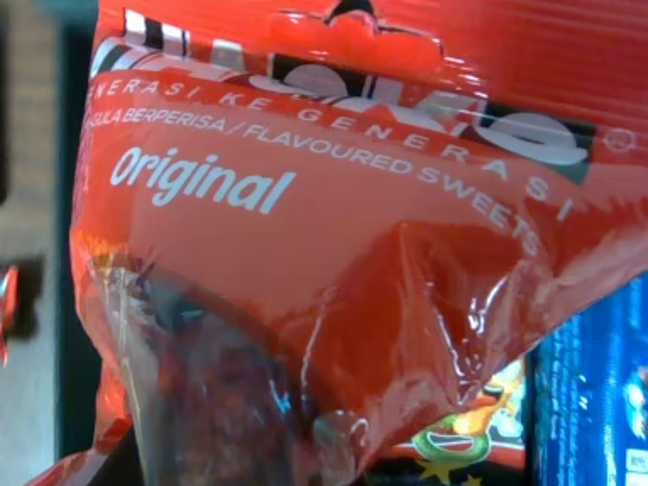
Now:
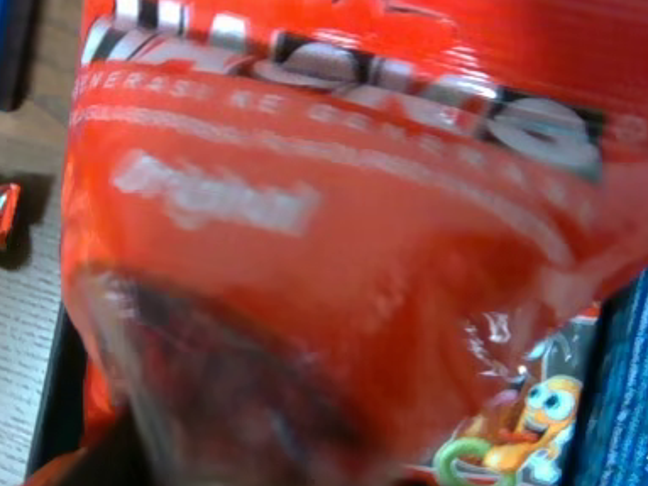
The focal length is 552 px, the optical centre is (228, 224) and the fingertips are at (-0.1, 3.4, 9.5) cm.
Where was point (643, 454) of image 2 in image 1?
[576, 397]
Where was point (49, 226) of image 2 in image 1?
[50, 298]
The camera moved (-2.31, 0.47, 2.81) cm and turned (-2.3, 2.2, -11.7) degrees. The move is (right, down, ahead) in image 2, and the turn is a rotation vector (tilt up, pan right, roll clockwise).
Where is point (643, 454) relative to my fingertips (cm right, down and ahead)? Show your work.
Match in image 1: (576, 397)
Lens distortion: small
With the camera's turn undone = (576, 397) rotated by (2.3, -2.2, 11.7) degrees = (504, 432)
Disparity in x = 504 - 643 = -139 px
Pixels from centre = 504 - 228 = 276 px
Depth = (focal length * move right - pixels from centre * move ahead) / disparity = (552 * (-2.31) - 276 * 2.81) / (-139) = (-1275.12 - 775.56) / (-139) = -2050.68 / (-139) = 14.8 cm
Right of the camera ~ 11.3 cm
Down from the camera ~ 6.3 cm
From the fingertips = (right, down, depth) - fingertips = (11.3, 6.3, 14.8) - (-0.1, 3.4, 9.5) = (11.4, 2.9, 5.3) cm
Between the fingers? no
